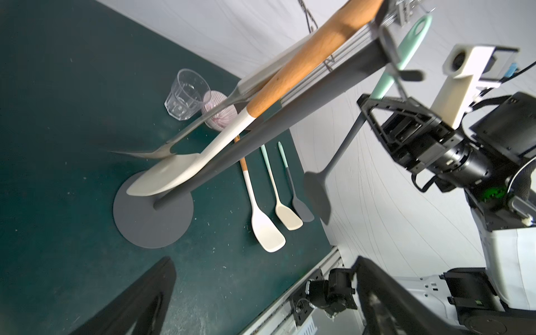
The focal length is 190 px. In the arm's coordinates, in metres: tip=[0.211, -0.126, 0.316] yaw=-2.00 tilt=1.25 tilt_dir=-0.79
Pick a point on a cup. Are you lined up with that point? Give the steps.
Cup: pixel (188, 97)
Going straight down, the gripper lands at: (108, 293)
Error right in the image ≈ -0.006 m (as if seen from straight overhead; perspective puts the point's pixel right of the landing spot)
Error up in the image ≈ 0.334 m
Image right, in the arm's axes = (cos(yaw), sin(yaw)) = (cos(-2.00), sin(-2.00)) = (-0.416, -0.909)
Image up, in the arm's axes = (-sin(yaw), cos(yaw)) = (0.909, -0.416)
Move = error right * image right + error up * image up = -0.006 * (-0.416, -0.909) + 0.334 * (0.909, -0.416) = (0.306, -0.133) m
New position = tip + move = (0.211, -0.126) + (0.306, -0.133) = (0.517, -0.259) m
Length of the move = sqrt(0.306^2 + (-0.133)^2) = 0.334 m
Lined up (within 0.02 m)? 0.334 >= 0.02, so no
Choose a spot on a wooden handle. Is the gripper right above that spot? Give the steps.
Wooden handle: pixel (356, 13)
Going straight down, the gripper lands at: (108, 293)
Error right in the image ≈ -0.008 m (as if seen from straight overhead; perspective puts the point's pixel right of the landing spot)
Error up in the image ≈ 0.119 m
Image right, in the arm's axes = (cos(yaw), sin(yaw)) = (cos(-2.00), sin(-2.00)) = (-0.416, -0.909)
Image up, in the arm's axes = (-sin(yaw), cos(yaw)) = (0.909, -0.416)
Move = error right * image right + error up * image up = -0.008 * (-0.416, -0.909) + 0.119 * (0.909, -0.416) = (0.111, -0.042) m
New position = tip + move = (0.211, -0.126) + (0.111, -0.042) = (0.322, -0.168) m
Length of the move = sqrt(0.111^2 + (-0.042)^2) = 0.119 m
Lined up (within 0.02 m)? 0.119 >= 0.02, so no
